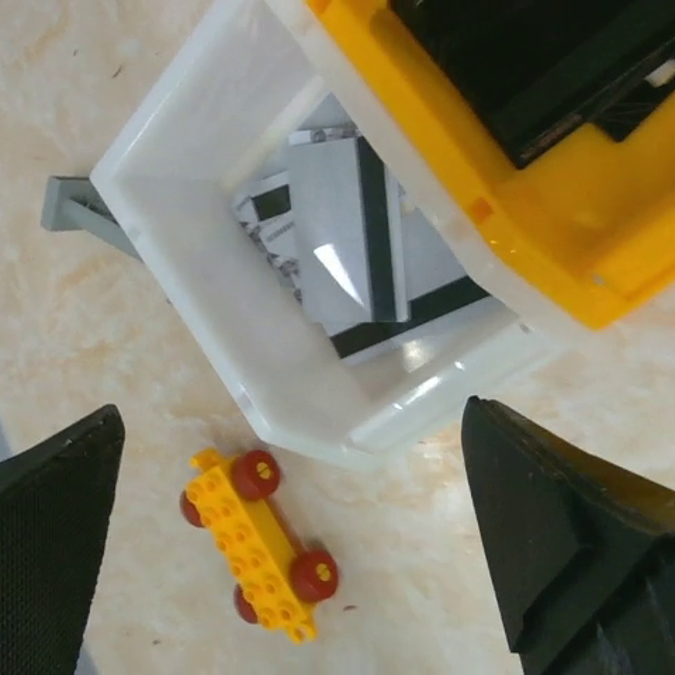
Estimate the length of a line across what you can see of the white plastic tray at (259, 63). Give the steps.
Physical size ≈ 18.3 cm
Edge pixels: (160, 77), (450, 419)
Size in pixels = sqrt((450 - 160)^2 + (419 - 77)^2) = 448 px
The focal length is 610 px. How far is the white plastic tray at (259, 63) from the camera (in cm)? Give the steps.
Depth = focal length * physical size / size in pixels = 610 * 18.3 / 448 = 24.9 cm
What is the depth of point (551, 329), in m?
0.220
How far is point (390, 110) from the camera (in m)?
0.198
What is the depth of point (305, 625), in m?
0.332
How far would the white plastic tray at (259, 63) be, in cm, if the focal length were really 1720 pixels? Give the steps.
Depth = focal length * physical size / size in pixels = 1720 * 18.3 / 448 = 70.3 cm
